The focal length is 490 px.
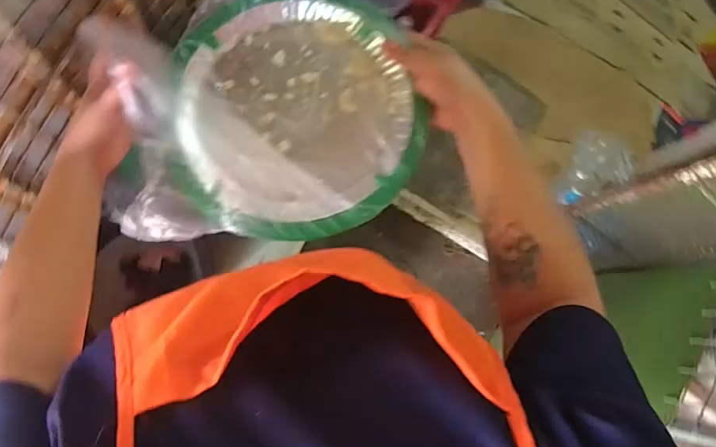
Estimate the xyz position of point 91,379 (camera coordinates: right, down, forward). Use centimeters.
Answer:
(-15.8, 8.8, 24.6)

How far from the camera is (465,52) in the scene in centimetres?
137.0

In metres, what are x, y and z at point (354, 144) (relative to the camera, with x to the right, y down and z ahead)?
(-0.003, -0.076, 0.460)

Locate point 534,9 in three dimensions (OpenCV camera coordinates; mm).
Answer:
(578, -720, 1418)

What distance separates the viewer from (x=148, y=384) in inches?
9.44

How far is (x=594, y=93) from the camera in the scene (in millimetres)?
1390

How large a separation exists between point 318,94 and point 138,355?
0.302 meters

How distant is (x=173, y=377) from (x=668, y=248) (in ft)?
2.929

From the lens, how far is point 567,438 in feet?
0.666

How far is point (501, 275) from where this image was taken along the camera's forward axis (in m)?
0.408

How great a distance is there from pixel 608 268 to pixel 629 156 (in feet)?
1.306

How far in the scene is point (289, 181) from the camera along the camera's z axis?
1.439ft

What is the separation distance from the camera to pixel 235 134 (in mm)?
436

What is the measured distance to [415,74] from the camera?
1.451ft

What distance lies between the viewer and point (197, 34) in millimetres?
437
